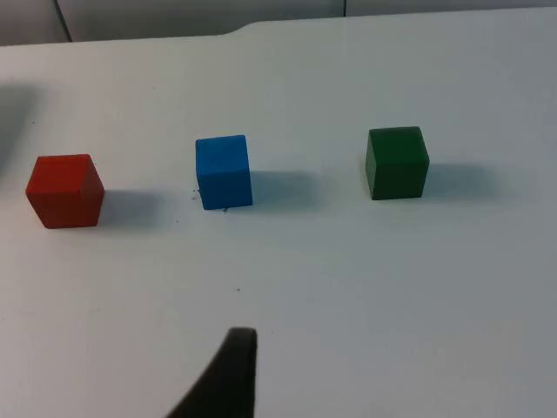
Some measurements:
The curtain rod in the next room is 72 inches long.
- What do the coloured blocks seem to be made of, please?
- Painted wood or plastic
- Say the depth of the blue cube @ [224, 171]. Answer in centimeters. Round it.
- 49 cm
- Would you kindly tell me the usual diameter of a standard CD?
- 12 centimetres
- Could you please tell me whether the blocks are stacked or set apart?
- The blocks are set apart from one another on the table.
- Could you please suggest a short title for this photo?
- Three Cubes on a White Table
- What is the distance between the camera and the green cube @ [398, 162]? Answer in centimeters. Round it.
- 48 cm
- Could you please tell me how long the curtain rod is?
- 72 inches
